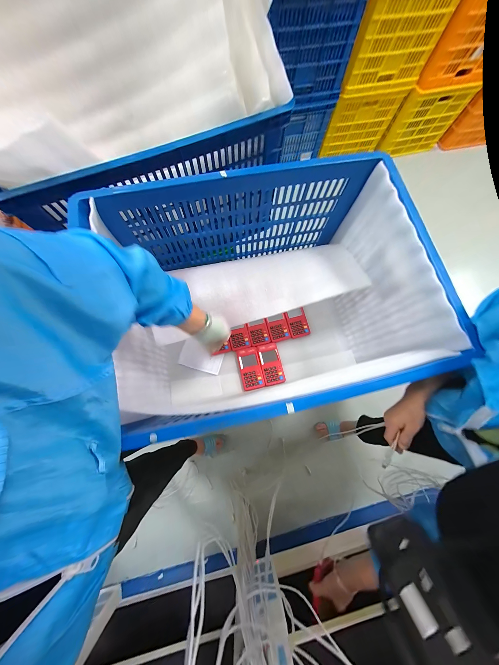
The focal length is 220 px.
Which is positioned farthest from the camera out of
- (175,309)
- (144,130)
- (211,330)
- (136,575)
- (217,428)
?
(136,575)

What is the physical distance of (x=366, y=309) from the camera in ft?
2.10

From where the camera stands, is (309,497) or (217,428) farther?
(309,497)

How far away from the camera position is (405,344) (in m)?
0.52

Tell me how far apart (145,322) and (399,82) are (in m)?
2.00

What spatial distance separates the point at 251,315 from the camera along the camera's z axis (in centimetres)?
59.4

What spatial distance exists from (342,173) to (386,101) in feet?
5.00

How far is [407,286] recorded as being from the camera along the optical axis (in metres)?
0.47

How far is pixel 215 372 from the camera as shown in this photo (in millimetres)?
729

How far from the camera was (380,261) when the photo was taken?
0.54 meters

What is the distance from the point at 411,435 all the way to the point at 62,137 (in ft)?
2.86

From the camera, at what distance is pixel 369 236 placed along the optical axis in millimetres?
558

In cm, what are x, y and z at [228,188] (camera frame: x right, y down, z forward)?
(-4.7, -31.5, 48.0)

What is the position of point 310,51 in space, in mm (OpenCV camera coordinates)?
(293, -1357, 1057)

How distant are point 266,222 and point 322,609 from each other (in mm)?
980

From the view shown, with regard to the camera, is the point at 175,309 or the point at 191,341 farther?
the point at 191,341

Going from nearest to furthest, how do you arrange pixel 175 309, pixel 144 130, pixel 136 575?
1. pixel 175 309
2. pixel 144 130
3. pixel 136 575

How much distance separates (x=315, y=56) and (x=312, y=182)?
117.7 cm

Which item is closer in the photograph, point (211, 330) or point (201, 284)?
point (211, 330)

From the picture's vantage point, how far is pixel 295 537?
1.00 meters

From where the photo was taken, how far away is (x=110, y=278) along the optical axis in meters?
0.23

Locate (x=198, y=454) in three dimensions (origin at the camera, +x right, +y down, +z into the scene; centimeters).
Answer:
(-25.8, 61.4, 110.2)

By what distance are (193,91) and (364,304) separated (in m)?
0.65
